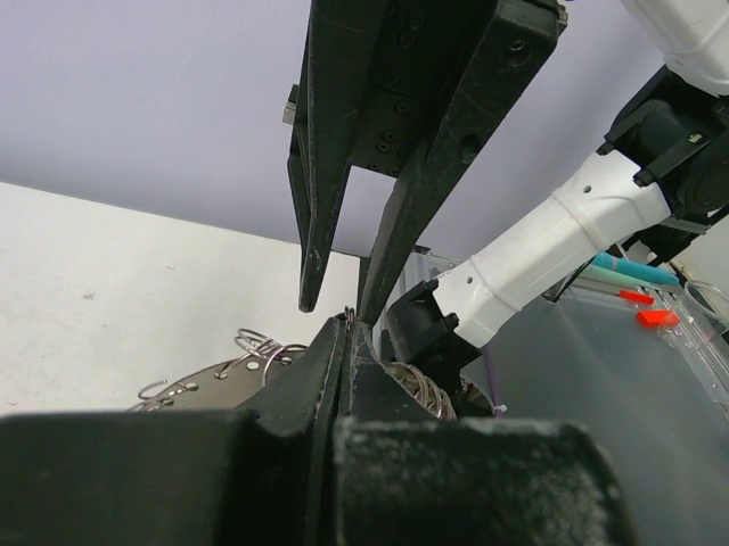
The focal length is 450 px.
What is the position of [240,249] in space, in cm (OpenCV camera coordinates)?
(-17.3, -4.1, 64.1)

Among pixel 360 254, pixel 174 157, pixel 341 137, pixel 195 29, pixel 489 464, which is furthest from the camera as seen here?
pixel 360 254

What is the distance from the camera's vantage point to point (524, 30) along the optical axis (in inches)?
5.04

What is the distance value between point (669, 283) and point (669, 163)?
66.7cm

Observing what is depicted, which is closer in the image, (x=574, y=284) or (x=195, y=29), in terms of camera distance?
(x=195, y=29)

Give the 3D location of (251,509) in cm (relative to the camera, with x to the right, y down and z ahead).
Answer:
(-1.1, 2.2, 4.2)

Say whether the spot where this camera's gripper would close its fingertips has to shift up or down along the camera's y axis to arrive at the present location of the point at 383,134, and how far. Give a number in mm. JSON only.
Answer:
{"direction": "up", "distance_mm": 77}

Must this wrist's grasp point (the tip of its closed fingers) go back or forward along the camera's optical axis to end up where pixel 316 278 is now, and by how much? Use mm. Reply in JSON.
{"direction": "forward", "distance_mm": 20}

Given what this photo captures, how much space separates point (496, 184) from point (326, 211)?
55.6 centimetres

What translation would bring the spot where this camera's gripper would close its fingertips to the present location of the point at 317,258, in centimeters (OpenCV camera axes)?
(-1.2, -2.4, 1.7)

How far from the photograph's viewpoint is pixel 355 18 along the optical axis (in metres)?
0.130

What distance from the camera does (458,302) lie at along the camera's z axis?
0.394 metres

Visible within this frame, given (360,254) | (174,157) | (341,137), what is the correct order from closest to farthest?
(341,137) → (174,157) → (360,254)

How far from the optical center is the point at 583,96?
1.892 feet

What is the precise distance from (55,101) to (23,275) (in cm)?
25.8

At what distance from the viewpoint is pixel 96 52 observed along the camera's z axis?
565 mm

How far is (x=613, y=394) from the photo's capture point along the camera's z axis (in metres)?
0.598

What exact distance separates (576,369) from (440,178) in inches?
21.92

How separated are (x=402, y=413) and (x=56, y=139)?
2.478 ft

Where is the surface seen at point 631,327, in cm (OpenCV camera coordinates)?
(44.0, 8.0, 72.6)

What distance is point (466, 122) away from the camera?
0.149 meters

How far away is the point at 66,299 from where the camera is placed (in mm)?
504

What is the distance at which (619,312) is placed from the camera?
748 millimetres

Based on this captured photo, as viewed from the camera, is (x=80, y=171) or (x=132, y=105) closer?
(x=132, y=105)

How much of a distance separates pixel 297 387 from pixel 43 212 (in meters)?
0.672

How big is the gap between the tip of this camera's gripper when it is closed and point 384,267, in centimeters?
3.3

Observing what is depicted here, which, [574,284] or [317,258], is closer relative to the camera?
[317,258]
